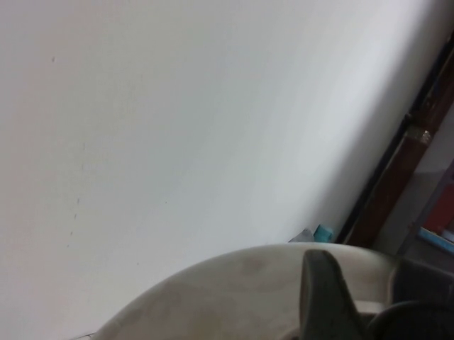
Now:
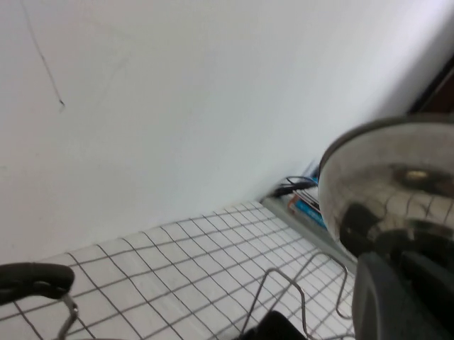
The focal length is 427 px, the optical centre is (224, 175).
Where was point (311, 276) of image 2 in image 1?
out of view
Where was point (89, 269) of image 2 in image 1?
out of view
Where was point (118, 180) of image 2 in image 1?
out of view
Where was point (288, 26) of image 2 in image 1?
[189, 110]
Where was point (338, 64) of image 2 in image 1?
[260, 149]
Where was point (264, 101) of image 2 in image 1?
[176, 188]
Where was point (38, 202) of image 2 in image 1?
out of view
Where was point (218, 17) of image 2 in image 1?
[95, 97]
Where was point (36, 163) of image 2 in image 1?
out of view
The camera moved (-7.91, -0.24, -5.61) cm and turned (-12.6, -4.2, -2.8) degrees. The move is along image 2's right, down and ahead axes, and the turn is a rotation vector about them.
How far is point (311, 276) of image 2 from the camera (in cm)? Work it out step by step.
In image 1: out of view, so can't triangulate
Depth ~ 75.9 cm
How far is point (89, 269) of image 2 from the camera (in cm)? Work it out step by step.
In image 1: out of view, so can't triangulate
Depth ~ 50.7 cm
